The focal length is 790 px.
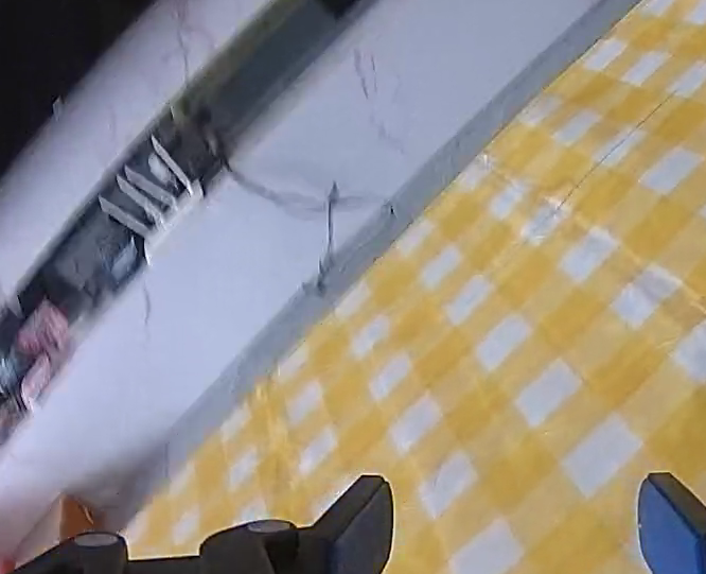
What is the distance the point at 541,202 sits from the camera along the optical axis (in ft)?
1.53

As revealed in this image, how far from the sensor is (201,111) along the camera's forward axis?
190.2 centimetres

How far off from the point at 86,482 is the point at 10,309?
1.646 ft

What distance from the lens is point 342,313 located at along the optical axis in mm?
566

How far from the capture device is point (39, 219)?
6.271ft

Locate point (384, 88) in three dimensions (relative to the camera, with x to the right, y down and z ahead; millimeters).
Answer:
(60, -435, 1706)

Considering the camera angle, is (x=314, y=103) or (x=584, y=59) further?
(x=314, y=103)

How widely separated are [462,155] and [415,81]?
0.20 metres

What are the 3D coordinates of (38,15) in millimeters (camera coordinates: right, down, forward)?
(-742, -608, 1640)

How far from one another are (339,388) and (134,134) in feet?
5.08

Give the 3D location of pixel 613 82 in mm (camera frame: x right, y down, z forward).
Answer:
(170, -139, 497)

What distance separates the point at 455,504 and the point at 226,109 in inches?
66.76

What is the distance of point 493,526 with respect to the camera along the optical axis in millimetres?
320

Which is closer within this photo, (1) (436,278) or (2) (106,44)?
(1) (436,278)

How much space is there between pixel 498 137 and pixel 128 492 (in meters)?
1.61

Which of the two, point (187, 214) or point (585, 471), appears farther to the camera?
point (187, 214)

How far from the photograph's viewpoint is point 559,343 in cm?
36.7

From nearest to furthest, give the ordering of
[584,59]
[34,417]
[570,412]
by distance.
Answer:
[570,412] → [584,59] → [34,417]

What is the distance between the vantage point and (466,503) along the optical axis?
0.34 metres

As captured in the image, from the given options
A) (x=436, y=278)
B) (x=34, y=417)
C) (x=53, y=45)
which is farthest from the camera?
(x=34, y=417)

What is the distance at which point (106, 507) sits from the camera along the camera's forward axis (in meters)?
1.93

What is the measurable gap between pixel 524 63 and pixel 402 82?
28.7 cm

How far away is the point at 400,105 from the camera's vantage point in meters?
1.72
